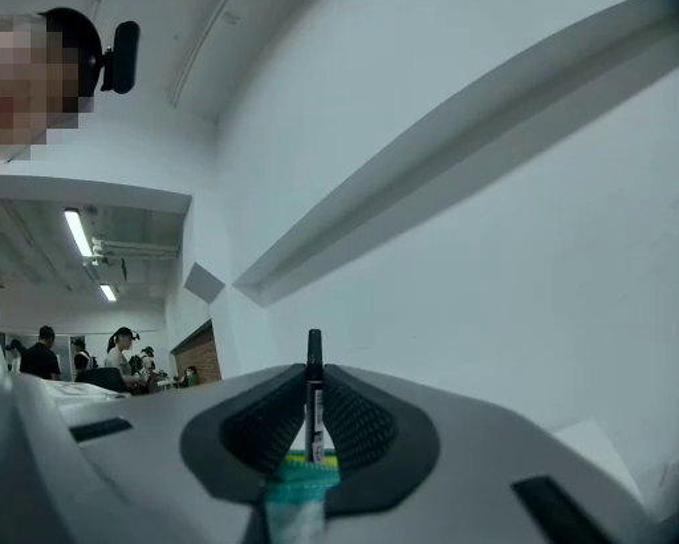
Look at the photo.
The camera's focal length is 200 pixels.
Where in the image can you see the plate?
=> no plate in this image
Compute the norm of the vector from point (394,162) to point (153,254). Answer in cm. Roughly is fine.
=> 354 centimeters
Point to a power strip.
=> not in view
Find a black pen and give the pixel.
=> (313,378)
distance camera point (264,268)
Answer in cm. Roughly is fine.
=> 93 centimeters
